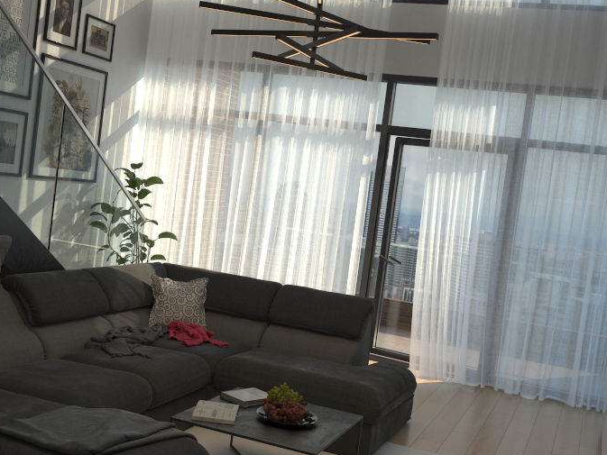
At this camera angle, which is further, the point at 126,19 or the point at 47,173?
the point at 126,19

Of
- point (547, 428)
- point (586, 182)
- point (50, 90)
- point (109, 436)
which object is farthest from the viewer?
point (586, 182)

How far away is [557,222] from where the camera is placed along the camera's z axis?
6205 mm

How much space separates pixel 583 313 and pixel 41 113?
4172 millimetres

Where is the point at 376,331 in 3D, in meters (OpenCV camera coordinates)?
(0.66, 0.94, 7.24)

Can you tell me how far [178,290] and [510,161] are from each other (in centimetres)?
284

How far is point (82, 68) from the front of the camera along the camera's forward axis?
6765 mm

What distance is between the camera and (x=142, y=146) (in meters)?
7.57

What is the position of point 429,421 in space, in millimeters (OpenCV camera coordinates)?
(841, 1291, 5325)

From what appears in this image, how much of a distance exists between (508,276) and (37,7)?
4222mm

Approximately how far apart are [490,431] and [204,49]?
14.0ft

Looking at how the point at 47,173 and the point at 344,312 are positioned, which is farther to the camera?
the point at 344,312

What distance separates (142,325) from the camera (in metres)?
5.14

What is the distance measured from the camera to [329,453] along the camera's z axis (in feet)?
14.4

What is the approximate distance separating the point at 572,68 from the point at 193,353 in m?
3.76

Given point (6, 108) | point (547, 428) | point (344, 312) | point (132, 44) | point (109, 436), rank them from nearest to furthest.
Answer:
point (109, 436)
point (6, 108)
point (344, 312)
point (547, 428)
point (132, 44)

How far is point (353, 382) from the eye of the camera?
4394mm

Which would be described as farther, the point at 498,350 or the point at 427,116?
the point at 427,116

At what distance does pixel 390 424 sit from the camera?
4707mm

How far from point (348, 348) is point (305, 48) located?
2.19 meters

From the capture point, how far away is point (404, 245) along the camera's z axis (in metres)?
7.13

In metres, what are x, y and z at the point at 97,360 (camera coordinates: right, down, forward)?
(-1.08, 0.70, 4.21)

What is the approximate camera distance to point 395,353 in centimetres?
710
